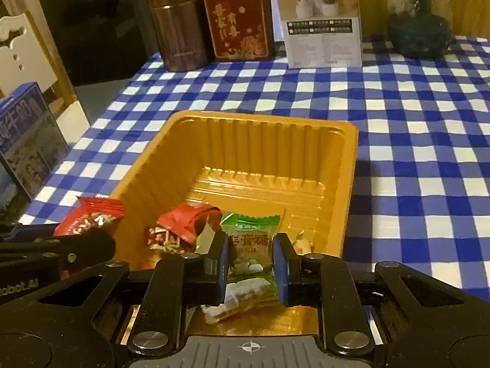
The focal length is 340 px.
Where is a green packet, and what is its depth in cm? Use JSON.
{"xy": [250, 233], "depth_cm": 13.7}
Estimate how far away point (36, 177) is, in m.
0.838
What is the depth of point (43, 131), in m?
0.861
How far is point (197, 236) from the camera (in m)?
0.302
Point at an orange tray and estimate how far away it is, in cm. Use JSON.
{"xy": [252, 165], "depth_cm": 39.6}
